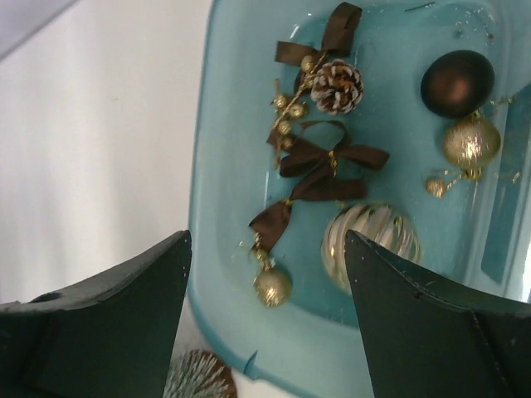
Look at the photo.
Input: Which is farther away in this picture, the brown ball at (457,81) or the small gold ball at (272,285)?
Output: The small gold ball, by depth.
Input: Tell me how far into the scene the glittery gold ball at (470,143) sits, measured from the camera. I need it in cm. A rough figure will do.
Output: That's 23 centimeters.
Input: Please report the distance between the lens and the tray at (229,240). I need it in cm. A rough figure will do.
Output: Roughly 39 centimeters from the viewpoint.
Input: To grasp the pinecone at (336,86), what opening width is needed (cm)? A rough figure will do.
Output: I'd estimate 4 centimeters.
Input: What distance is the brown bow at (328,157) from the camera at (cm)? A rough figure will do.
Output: That's 31 centimeters.
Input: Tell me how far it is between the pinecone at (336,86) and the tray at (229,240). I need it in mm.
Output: They're about 212 millimeters apart.
